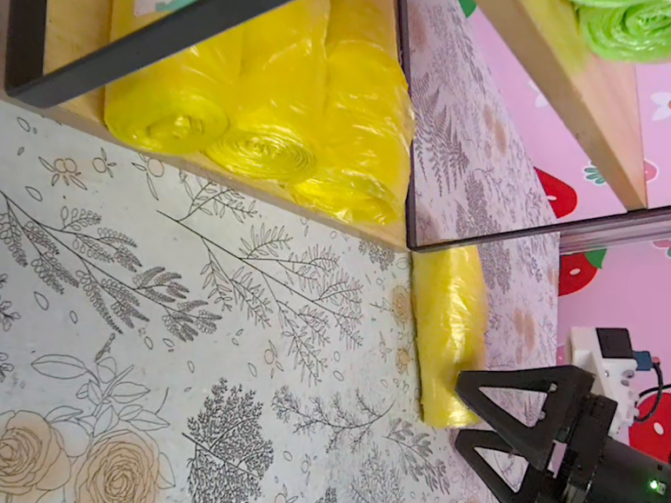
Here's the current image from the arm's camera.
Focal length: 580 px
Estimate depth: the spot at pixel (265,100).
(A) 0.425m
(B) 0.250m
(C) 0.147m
B
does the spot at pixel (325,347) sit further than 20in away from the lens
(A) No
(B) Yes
A
